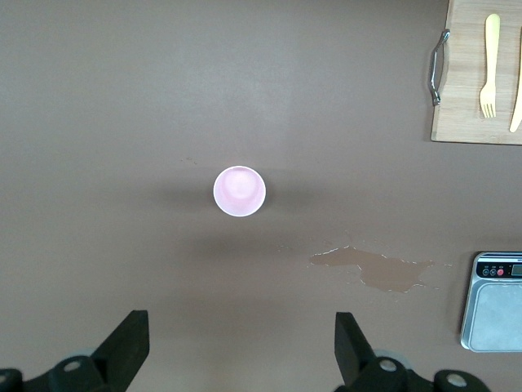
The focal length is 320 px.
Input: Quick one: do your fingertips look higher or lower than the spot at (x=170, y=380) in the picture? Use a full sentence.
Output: In the picture, the fingertips appear higher than the spot at (x=170, y=380).
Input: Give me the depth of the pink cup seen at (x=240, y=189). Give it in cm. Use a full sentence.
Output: From the lens, the pink cup seen at (x=240, y=189) is about 53.7 centimetres away.
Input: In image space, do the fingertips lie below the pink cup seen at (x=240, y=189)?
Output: Yes.
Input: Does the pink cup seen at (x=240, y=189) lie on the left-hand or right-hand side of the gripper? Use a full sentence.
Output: With the gripper as reference, the pink cup seen at (x=240, y=189) sits to the left.
